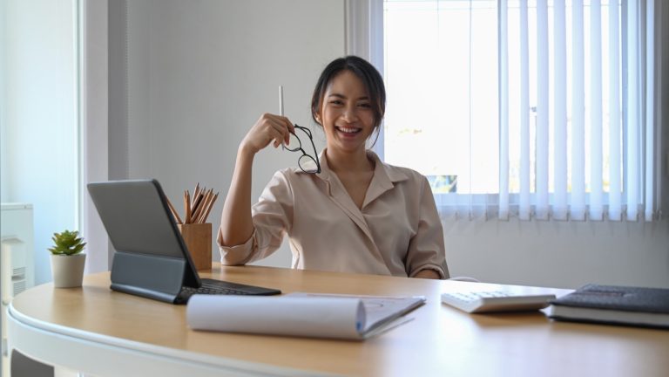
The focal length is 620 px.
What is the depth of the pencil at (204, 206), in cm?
158.8
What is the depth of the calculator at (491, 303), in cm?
98.8
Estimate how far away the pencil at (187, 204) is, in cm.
156.9
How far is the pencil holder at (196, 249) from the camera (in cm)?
154.0
